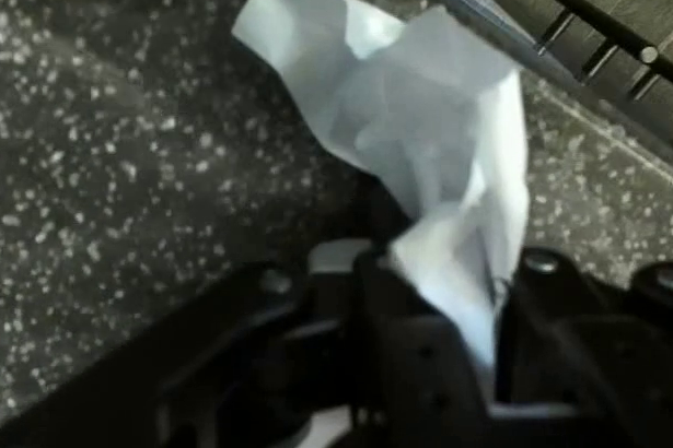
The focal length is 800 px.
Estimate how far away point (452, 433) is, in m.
0.084
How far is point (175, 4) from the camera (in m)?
0.156
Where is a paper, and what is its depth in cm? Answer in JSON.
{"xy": [404, 89], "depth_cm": 14.3}
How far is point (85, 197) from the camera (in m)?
0.172
